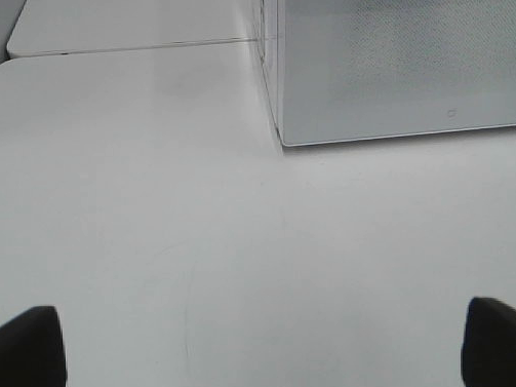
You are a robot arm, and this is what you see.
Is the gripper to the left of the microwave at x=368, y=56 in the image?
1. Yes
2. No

1

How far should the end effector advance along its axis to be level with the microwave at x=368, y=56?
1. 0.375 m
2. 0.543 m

1

